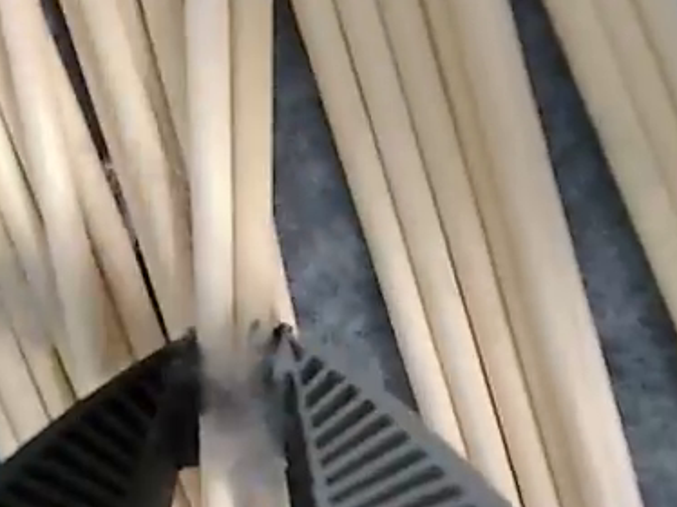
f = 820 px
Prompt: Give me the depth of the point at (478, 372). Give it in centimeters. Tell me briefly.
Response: Roughly 13.1 centimetres.

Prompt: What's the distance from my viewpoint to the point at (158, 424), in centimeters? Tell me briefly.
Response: That's 10.6 centimetres.

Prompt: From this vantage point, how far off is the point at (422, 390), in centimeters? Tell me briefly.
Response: It's 13.2 centimetres away.

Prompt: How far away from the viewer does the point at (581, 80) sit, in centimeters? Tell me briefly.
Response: Its depth is about 11.7 centimetres.

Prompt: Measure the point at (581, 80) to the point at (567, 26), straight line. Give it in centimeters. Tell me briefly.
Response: 0.8 centimetres or so.

